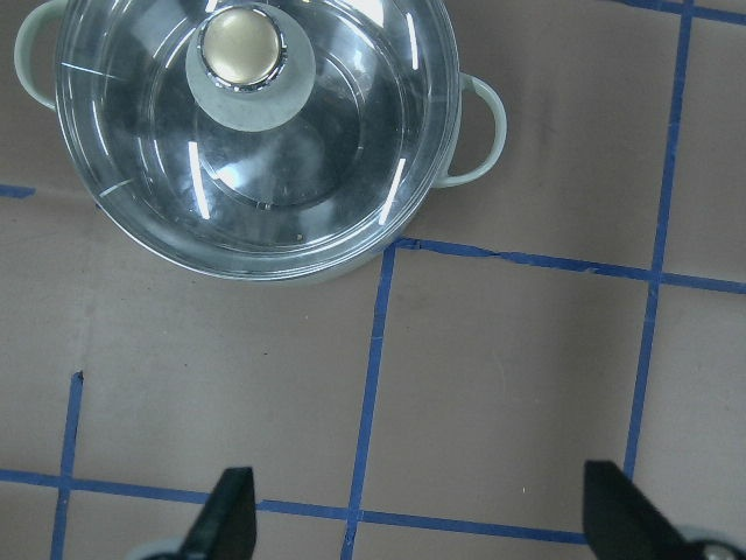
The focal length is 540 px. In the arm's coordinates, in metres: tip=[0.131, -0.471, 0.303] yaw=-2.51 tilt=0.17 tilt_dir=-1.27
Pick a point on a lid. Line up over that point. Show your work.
Lid: pixel (260, 140)
Where the gripper would land: (372, 364)
Error right in the picture ≈ -0.085 m
Error up in the picture ≈ 0.179 m
Picture right, in the arm's axes = (cos(yaw), sin(yaw)) = (cos(-2.51), sin(-2.51)) = (-0.807, -0.590)
Picture up, in the arm's axes = (-sin(yaw), cos(yaw)) = (0.590, -0.807)
Move = error right * picture right + error up * picture up = -0.085 * (-0.807, -0.590) + 0.179 * (0.590, -0.807) = (0.174, -0.094) m
Goal = tip + move = (0.131, -0.471) + (0.174, -0.094) = (0.305, -0.565) m
Length of the move = sqrt(0.174^2 + (-0.094)^2) = 0.198 m
Lined up to begin with (within 0.02 m)? 0.198 >= 0.02, so no
